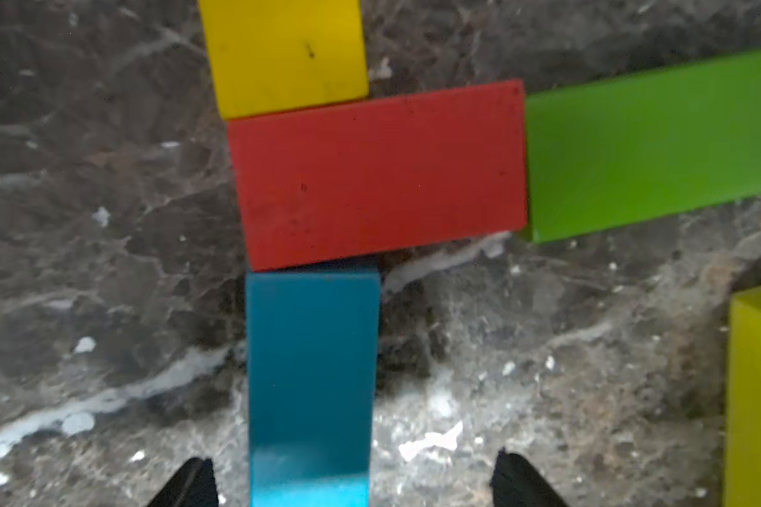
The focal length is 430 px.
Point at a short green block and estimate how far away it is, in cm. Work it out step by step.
Location: (652, 144)
Edge pixels: (649, 71), (676, 212)
Size in pixels = √((676 − 649)² + (212 − 71)²) = 144 px
Real size ≈ 2.9 cm
Distance from the camera = focal length × real size ÷ size in pixels = 430 × 2.9 ÷ 144 = 8.7 cm
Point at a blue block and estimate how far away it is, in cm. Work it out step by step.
Location: (313, 310)
Edge pixels: (250, 444), (370, 442)
Size in pixels = √((370 − 250)² + (444 − 442)²) = 120 px
Real size ≈ 2.6 cm
Distance from the camera = focal length × real size ÷ size in pixels = 430 × 2.6 ÷ 120 = 9.3 cm
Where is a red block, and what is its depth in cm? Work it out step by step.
Location: (368, 176)
Edge pixels: (238, 196), (525, 154)
Size in pixels = √((525 − 238)² + (196 − 154)²) = 290 px
Real size ≈ 5.9 cm
Distance from the camera = focal length × real size ÷ size in pixels = 430 × 5.9 ÷ 290 = 8.7 cm
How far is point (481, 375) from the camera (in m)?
0.12
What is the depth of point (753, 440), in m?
0.11
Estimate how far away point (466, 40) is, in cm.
9.8
